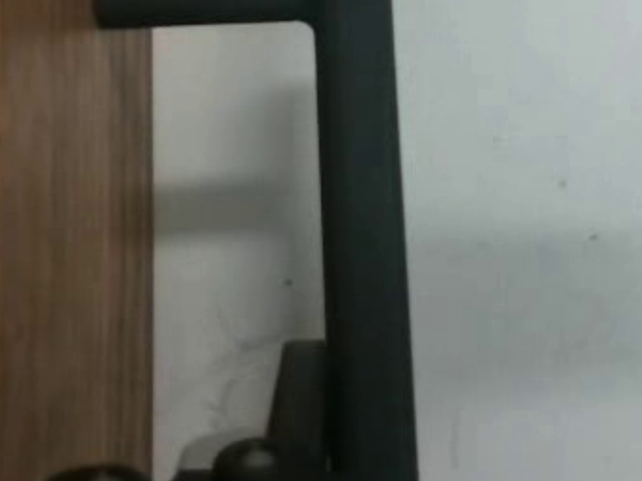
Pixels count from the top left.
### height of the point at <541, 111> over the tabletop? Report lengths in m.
about 0.000 m

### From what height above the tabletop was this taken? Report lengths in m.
about 0.275 m

